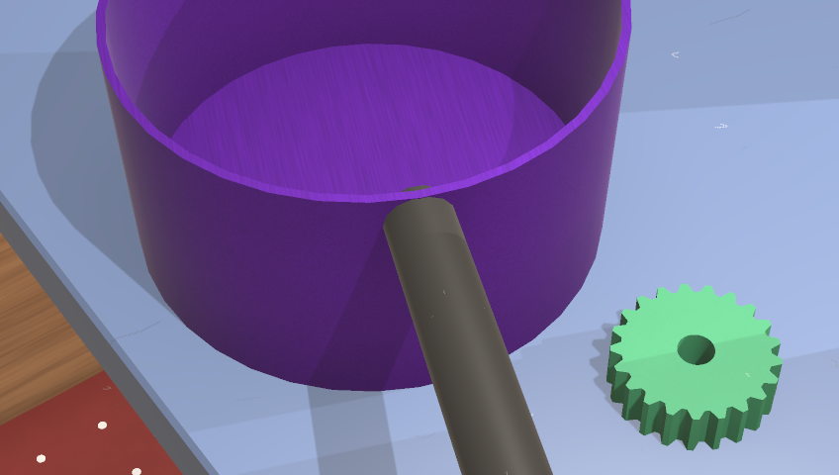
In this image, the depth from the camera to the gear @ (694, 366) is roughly 59 centimeters.
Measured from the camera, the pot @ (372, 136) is 68 centimeters away.
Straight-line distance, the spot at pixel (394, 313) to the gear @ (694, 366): 10 centimeters.
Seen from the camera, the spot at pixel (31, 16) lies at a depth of 73 centimeters.
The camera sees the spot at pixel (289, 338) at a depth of 59 centimeters.
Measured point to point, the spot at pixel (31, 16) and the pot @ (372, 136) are 15 centimeters apart.
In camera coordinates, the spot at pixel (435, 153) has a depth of 67 centimeters.
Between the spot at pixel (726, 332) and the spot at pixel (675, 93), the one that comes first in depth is the spot at pixel (726, 332).
